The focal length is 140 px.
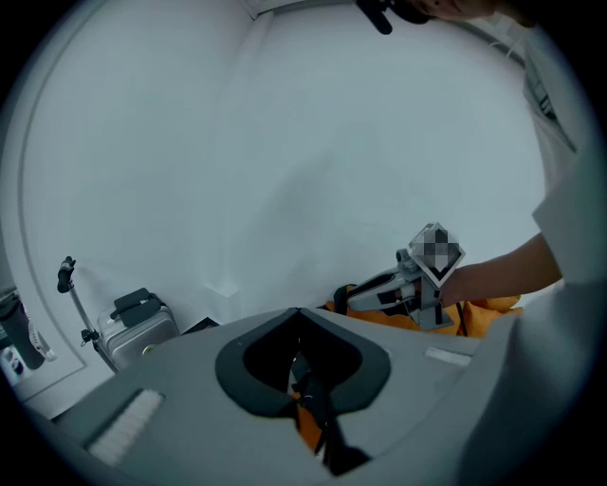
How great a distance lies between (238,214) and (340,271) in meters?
0.648

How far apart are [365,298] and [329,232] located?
18.30 inches

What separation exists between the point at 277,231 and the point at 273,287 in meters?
0.340

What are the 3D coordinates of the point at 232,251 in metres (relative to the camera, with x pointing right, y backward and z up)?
(-0.443, -0.853, -0.059)

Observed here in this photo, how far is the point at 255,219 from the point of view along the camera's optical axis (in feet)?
2.498

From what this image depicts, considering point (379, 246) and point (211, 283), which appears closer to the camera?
point (379, 246)

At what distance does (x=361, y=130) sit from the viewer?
0.524 meters

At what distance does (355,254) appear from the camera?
2.109 feet

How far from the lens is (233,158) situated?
72.6 centimetres

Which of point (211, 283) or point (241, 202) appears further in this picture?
point (211, 283)

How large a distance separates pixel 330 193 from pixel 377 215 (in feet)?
0.756

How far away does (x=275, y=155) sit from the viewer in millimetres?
660

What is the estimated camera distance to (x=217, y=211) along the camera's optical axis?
825mm

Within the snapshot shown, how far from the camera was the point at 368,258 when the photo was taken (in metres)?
0.627

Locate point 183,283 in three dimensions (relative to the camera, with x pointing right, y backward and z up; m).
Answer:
(-0.743, -0.722, -0.259)

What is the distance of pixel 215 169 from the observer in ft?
2.517

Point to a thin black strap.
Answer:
[316,400]

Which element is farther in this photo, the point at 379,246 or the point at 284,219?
the point at 284,219
